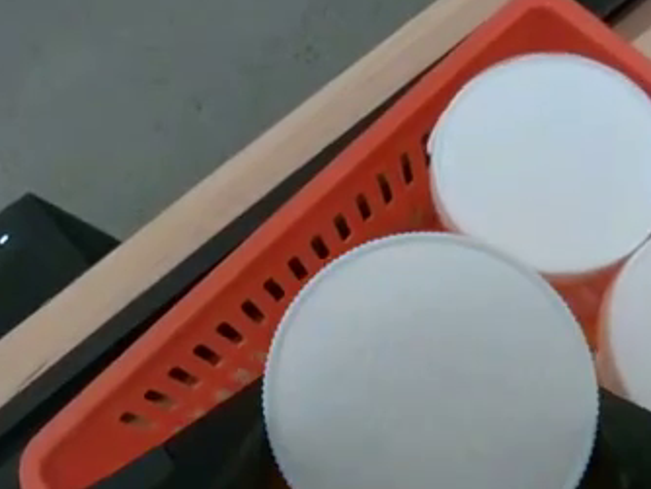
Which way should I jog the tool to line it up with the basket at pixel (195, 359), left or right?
Left

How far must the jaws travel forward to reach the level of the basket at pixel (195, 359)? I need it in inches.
0.9 inches

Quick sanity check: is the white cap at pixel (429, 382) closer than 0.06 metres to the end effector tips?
Yes

